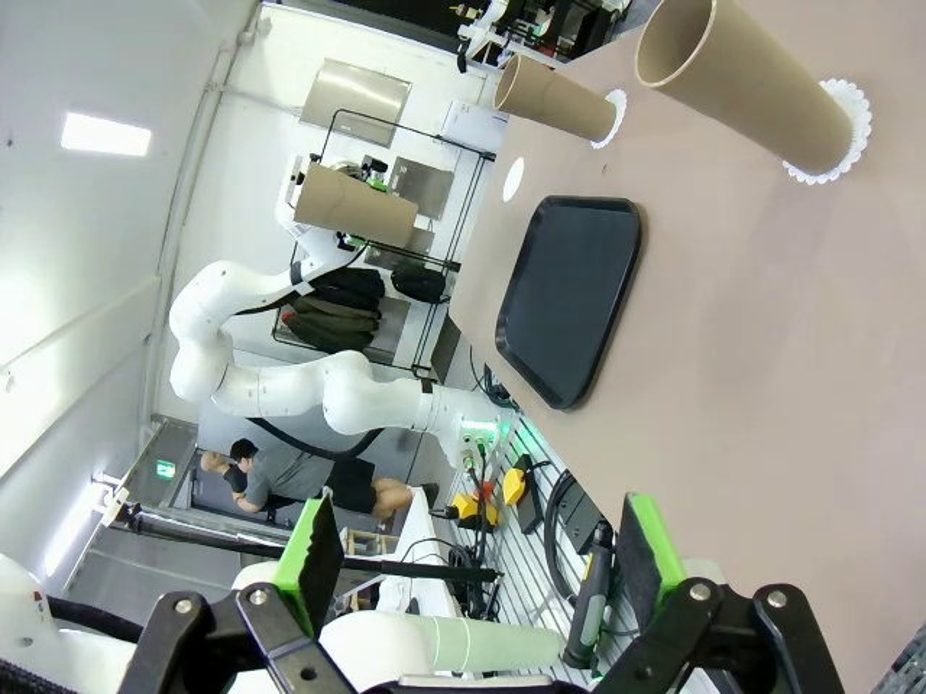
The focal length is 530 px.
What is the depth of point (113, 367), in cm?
312.3
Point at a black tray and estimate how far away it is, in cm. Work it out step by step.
Position in the image: (573, 268)
Opposite edges: (533, 387), (598, 198)
Apparent size = sqrt((598 - 533)^2 + (387 - 198)^2) = 200 px
Actual size: about 26.5 cm
Depth = focal length * actual size / apparent size = 530 * 26.5 / 200 = 70.2 cm
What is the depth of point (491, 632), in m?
0.710
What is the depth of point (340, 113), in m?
3.835
